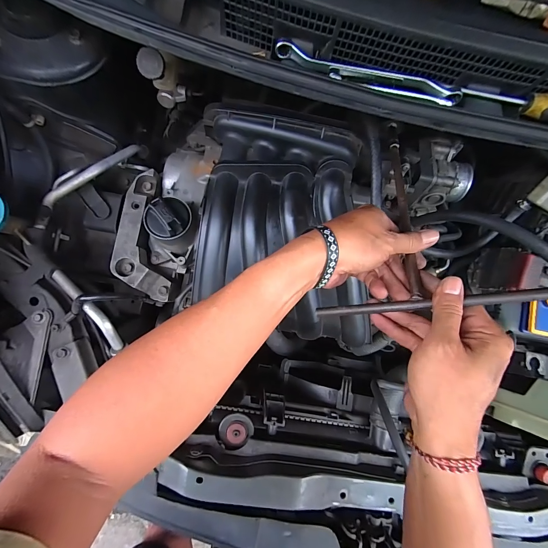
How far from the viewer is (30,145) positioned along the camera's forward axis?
0.53 metres

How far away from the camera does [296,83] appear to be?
30.4cm

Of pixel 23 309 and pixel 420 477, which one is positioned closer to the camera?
pixel 420 477

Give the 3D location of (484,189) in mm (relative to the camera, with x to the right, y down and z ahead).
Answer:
(474, -192, 655)

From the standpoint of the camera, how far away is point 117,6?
29.6 cm

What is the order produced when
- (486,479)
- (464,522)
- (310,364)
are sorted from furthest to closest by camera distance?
(310,364) > (486,479) > (464,522)

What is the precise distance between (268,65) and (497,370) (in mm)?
344

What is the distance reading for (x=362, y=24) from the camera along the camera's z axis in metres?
0.29

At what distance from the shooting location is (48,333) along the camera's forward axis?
424 mm

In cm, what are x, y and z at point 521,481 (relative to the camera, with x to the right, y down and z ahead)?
(40.6, 34.1, 47.7)

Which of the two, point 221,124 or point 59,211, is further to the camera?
point 59,211

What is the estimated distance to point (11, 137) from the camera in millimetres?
496

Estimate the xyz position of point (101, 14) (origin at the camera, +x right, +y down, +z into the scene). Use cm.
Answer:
(-17.7, -26.5, 29.7)

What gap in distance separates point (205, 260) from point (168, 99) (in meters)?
0.30

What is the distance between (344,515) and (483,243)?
0.50 m

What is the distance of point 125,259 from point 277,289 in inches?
13.80

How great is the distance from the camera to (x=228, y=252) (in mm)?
430

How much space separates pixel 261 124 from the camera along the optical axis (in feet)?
1.33

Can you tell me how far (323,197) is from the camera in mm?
413

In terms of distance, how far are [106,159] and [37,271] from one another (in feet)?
0.70

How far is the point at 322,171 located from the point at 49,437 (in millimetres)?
400

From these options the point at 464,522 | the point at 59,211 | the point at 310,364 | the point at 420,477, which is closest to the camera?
the point at 464,522
